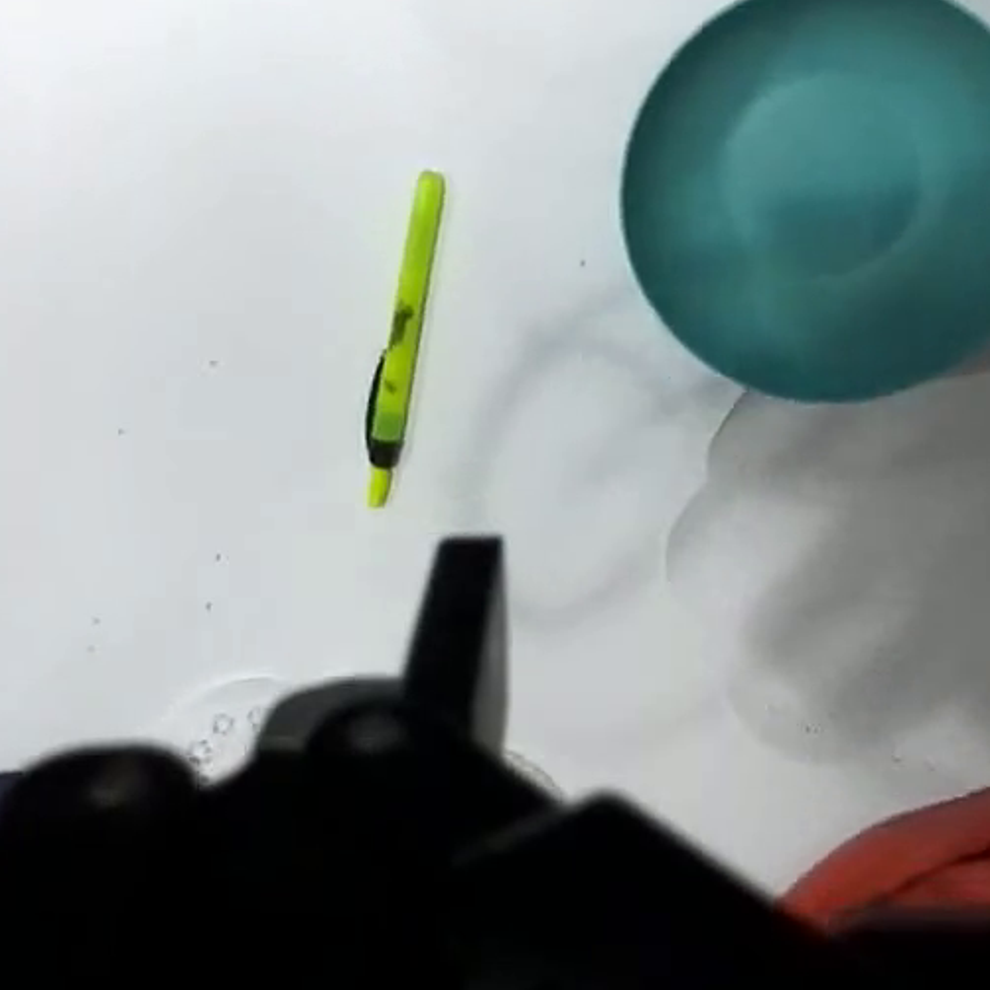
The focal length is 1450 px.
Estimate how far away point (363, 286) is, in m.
0.649
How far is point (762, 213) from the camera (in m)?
0.647
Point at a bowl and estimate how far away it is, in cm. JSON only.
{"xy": [839, 150], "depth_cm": 64.0}
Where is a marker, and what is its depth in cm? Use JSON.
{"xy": [393, 381], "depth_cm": 66.0}
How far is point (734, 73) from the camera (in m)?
0.623
